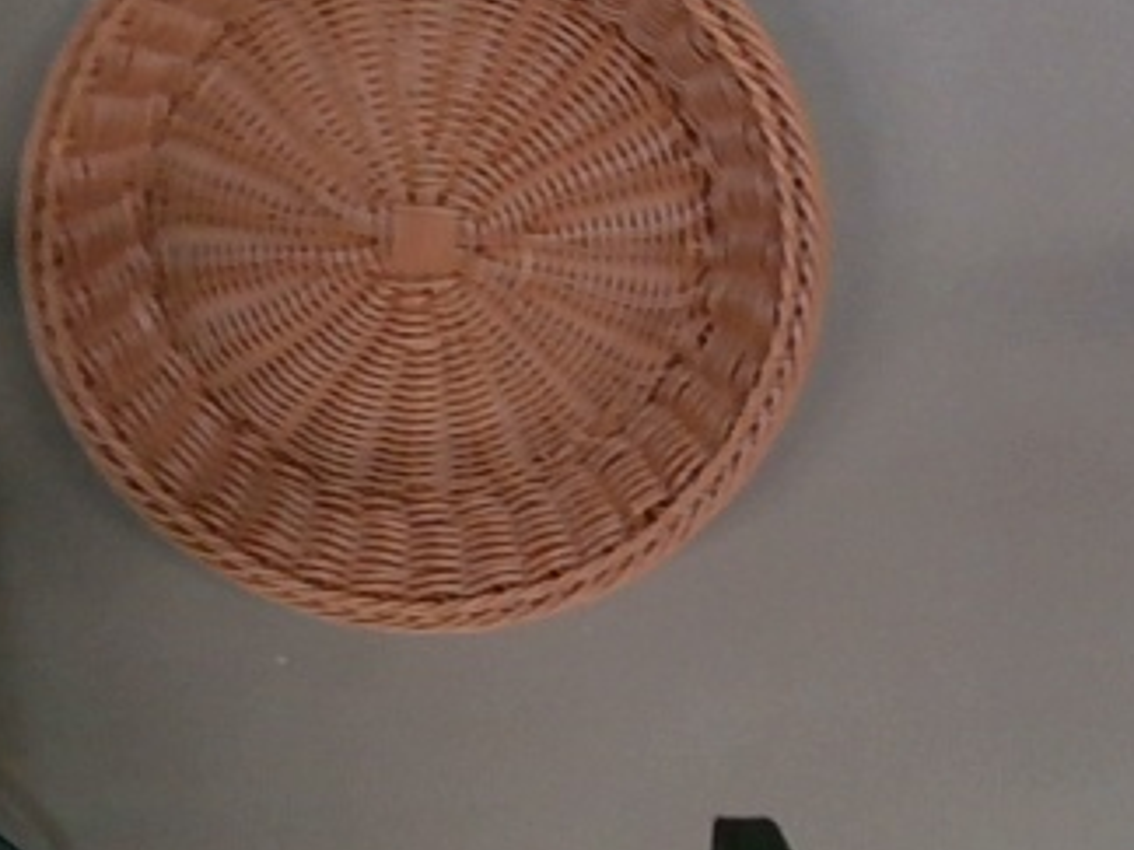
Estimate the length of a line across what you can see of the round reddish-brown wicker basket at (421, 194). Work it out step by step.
Real size: about 29.0 cm
Edge pixels: (22, 236), (824, 236)
Apparent size = 824 - 22 = 802 px
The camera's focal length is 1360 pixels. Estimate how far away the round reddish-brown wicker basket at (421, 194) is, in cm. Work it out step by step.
Depth = focal length * real size / apparent size = 1360 * 29.0 / 802 = 49.2 cm
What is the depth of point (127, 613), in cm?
58.8
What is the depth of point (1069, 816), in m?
0.609
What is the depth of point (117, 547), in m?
0.580
